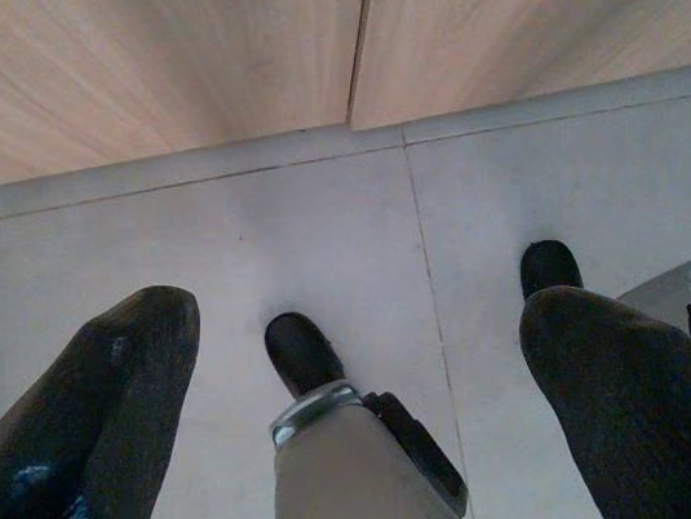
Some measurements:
Find the distance between the pale tiled floor seen at <300, 233> and the camera. Measure in millimetres. Just the number.
654
So how far is the spot at pixel <510, 440> from the spot at pixel <589, 218> in millimetres? Just the number.
297
Distance of the spot at pixel <589, 218> from the lens in millimetres? Just the number.
673
Is the spot at pixel <189, 505> out past 1000 millimetres from the camera? (Y/N)
N
How far is the spot at pixel <253, 216> from where the picture was taken in millimetres? Just the number.
651
Looking at this photo, what's the depth of the spot at pixel <523, 88> in millimetres? Just the number.
592
